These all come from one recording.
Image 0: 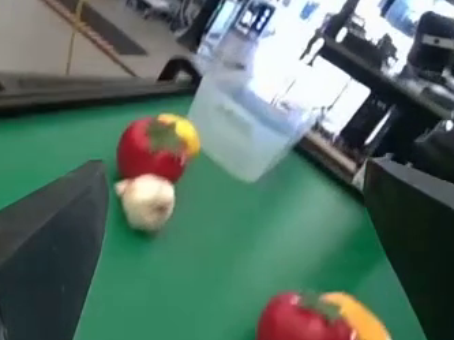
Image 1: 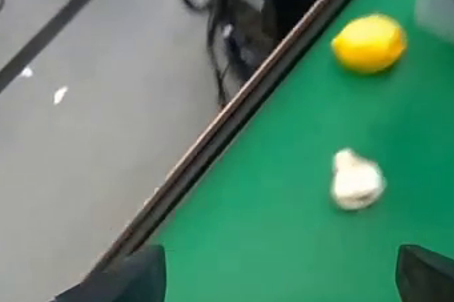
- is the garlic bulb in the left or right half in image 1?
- Right.
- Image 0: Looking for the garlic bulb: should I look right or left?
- Left.
